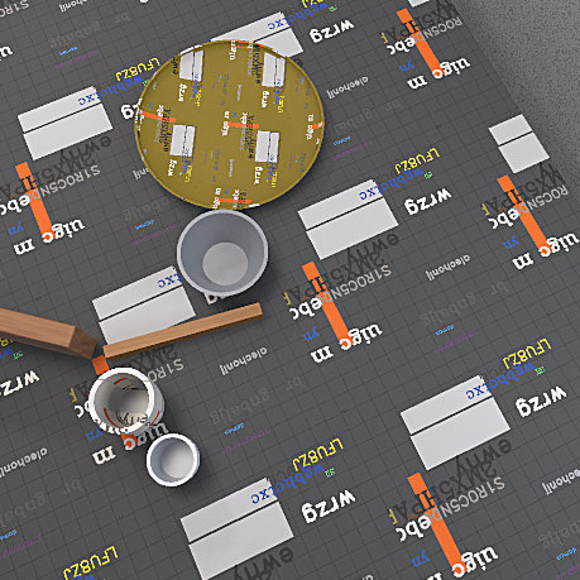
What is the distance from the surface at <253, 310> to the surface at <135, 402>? 137 millimetres
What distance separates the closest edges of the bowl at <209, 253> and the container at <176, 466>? 124 millimetres
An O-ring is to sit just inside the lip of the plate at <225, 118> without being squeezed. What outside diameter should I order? 186 millimetres
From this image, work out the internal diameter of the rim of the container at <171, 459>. 36 millimetres
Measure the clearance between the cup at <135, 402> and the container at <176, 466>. 13 millimetres
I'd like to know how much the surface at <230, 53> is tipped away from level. 24 degrees
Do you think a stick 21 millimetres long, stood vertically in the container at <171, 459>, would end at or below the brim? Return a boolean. true
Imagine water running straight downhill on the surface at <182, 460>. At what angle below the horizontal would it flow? 0 degrees
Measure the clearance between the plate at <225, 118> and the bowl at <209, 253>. 17 millimetres
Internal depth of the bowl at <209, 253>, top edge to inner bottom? 35 millimetres
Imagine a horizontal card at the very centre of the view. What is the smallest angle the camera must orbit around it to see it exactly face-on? 15 degrees
